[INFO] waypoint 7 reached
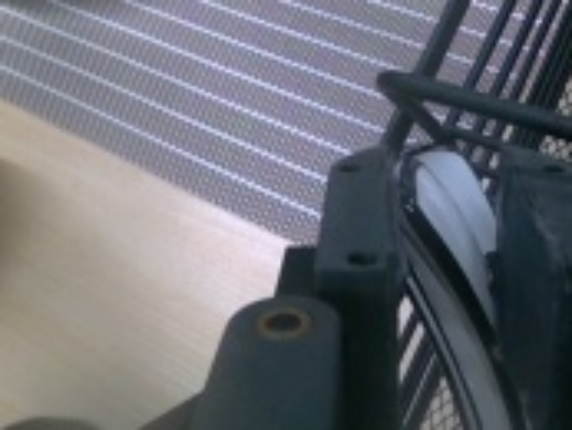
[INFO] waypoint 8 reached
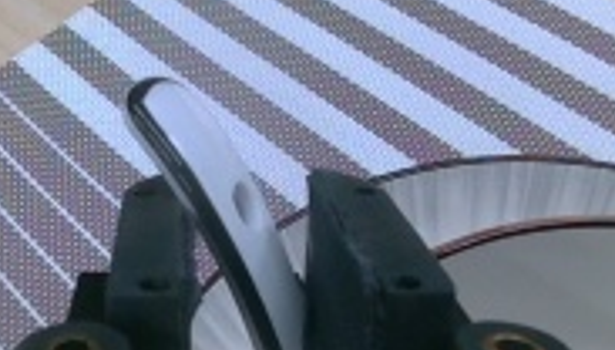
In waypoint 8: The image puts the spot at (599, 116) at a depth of 23 centimetres.
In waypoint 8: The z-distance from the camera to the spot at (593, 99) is 23 centimetres.
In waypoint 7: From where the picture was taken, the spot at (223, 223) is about 26 centimetres away.
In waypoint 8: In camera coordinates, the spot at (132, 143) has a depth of 22 centimetres.
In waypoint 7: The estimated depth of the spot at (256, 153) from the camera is 27 centimetres.
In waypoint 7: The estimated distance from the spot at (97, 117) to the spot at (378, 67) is 12 centimetres.
